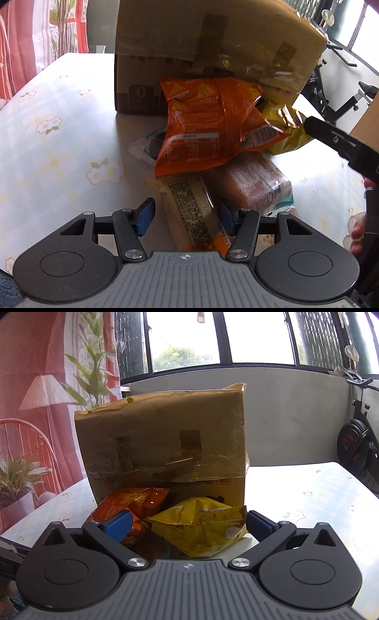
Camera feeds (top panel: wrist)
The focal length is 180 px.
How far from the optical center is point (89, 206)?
0.508 feet

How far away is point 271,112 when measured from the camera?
19.7cm

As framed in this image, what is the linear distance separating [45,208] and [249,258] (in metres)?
0.190

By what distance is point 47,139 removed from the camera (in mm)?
191

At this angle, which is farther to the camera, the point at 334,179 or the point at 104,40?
the point at 104,40

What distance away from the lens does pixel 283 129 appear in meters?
0.193

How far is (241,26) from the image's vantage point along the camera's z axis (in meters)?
0.159

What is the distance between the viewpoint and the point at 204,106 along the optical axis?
0.157 m

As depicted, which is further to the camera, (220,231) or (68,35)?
(68,35)

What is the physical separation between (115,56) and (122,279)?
0.227 meters

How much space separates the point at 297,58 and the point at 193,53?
0.156 metres

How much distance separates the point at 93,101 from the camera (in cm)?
26.1

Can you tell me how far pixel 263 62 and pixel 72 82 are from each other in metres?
0.360

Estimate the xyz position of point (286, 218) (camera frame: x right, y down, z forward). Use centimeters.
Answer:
(5.5, 3.2, 8.3)

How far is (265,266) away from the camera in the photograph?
5.0 cm

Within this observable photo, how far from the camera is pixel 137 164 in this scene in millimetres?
201

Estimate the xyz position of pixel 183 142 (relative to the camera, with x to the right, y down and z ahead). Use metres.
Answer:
(-0.002, -0.015, 0.148)

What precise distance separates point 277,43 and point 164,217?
25.6 centimetres

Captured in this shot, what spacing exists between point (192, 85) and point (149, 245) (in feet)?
0.540

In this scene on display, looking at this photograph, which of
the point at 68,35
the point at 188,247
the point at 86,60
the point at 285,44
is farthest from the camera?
the point at 68,35

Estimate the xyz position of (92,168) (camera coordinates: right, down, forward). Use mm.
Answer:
(-107, 10, 183)

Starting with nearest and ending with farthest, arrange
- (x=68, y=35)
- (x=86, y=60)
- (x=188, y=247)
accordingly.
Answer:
(x=188, y=247), (x=86, y=60), (x=68, y=35)
